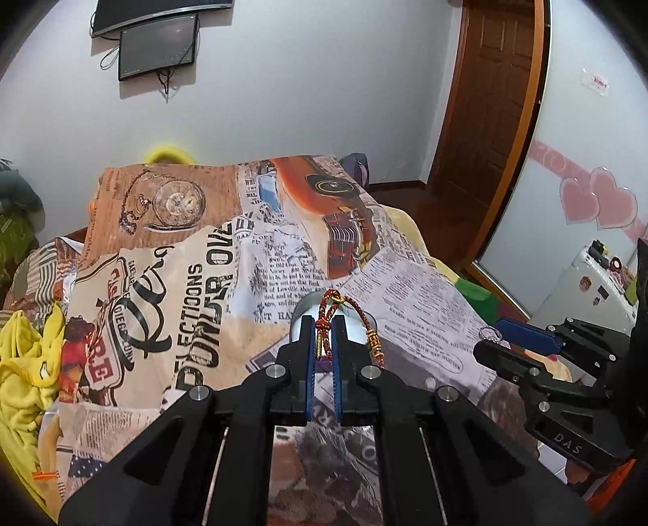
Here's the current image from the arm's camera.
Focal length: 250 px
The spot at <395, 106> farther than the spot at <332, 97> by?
23.3 centimetres.
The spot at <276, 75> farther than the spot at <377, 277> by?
68.9 centimetres.
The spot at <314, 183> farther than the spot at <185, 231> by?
23.6 centimetres.
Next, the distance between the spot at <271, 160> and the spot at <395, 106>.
130.9 centimetres.
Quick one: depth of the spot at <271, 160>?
78.8 centimetres.
